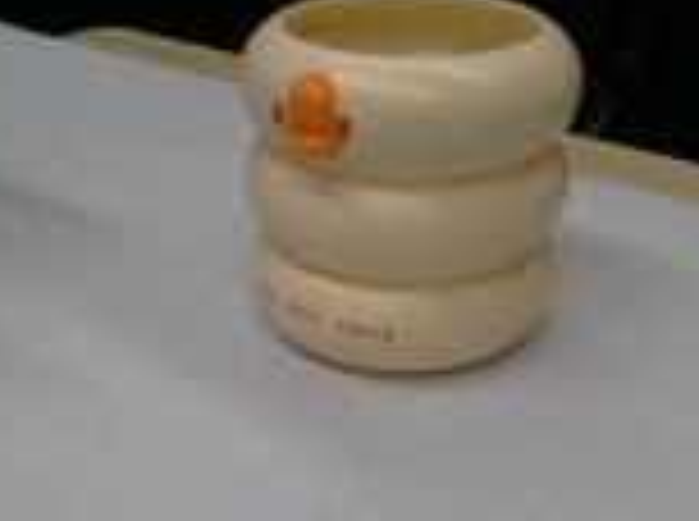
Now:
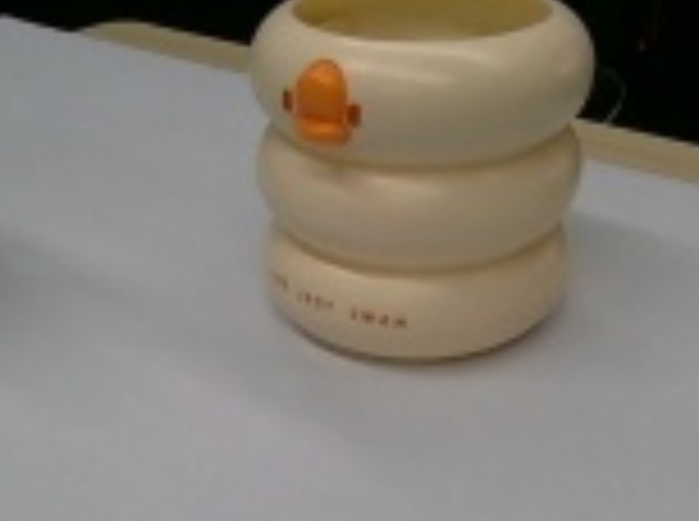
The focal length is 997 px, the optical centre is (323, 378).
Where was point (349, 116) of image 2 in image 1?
[339, 130]
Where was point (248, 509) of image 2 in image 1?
[235, 520]
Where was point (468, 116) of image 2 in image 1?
[458, 131]
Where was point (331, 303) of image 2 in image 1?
[318, 316]
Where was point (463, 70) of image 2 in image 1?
[453, 86]
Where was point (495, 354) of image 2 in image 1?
[482, 367]
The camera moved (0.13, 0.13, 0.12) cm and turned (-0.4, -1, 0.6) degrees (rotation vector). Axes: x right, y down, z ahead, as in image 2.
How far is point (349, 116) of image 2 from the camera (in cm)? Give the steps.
Same point in image 1: (339, 130)
Lens distortion: small
Without the rotation = (339, 130) rotated by (0.4, 1, -0.6) degrees = (354, 122)
Disparity in y = 122 - 116 = 6 px, too small to triangulate
Depth by eye ≈ 26.6 cm
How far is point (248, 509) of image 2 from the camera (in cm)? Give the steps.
Same point in image 1: (235, 520)
Lens distortion: small
Without the rotation = (235, 520) rotated by (0.4, 1, -0.6) degrees = (254, 514)
Disparity in x = 254 - 248 = 6 px, too small to triangulate
Depth by eye ≈ 26.2 cm
